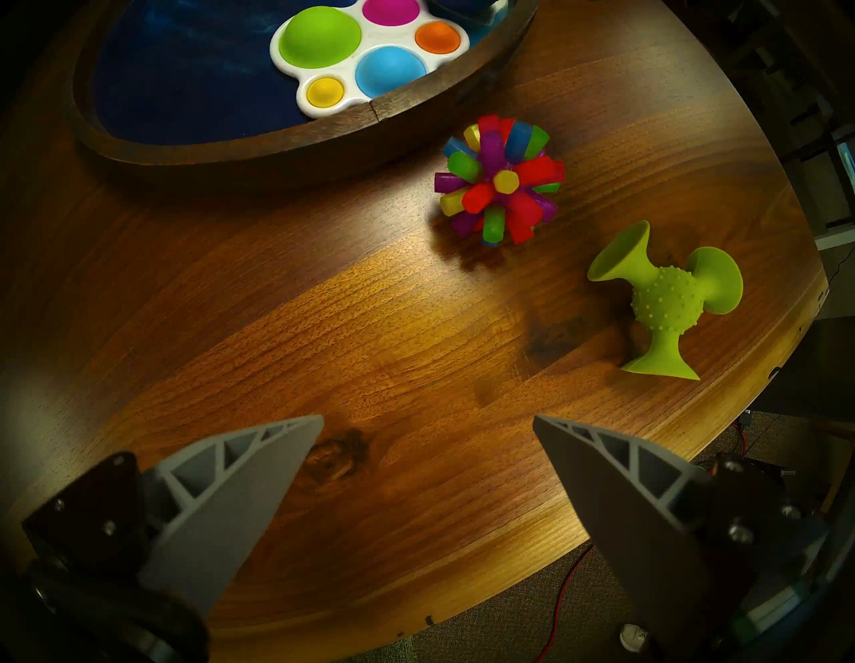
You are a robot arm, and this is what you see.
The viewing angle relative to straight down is 6 deg.
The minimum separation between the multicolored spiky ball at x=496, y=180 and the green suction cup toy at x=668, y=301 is 4.8 centimetres.
